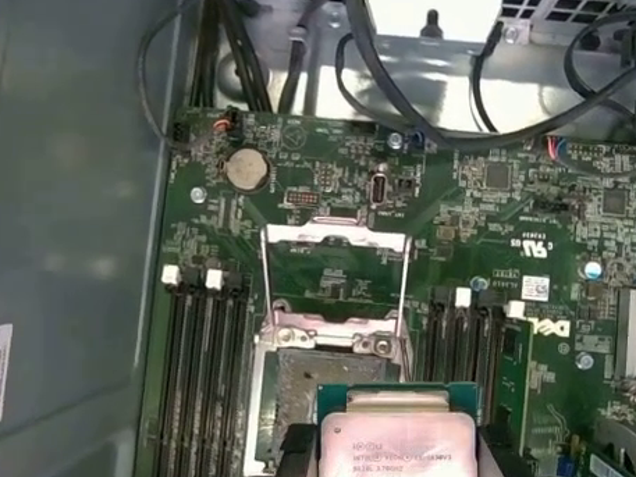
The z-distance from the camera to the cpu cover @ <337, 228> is 10.1 inches.
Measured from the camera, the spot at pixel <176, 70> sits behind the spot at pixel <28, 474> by 3.4 inches.
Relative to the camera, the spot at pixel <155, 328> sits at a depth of 10.8 inches.
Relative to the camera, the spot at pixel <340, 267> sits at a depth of 10.6 inches.
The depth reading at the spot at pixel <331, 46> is 11.5 inches.
